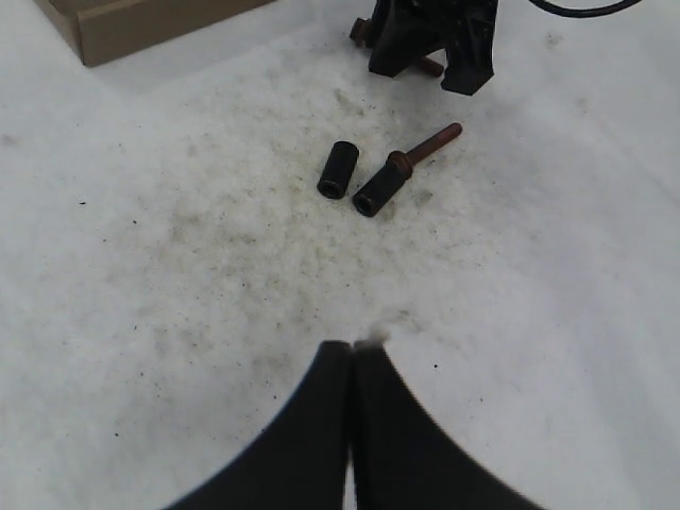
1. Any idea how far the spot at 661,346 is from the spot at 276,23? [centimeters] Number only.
34.1
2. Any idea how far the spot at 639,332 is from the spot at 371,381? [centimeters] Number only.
31.9
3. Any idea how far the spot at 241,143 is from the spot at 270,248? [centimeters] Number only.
7.1
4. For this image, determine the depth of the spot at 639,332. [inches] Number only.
13.7
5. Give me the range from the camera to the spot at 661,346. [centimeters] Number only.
34.8
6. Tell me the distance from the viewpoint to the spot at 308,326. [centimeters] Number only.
28.7
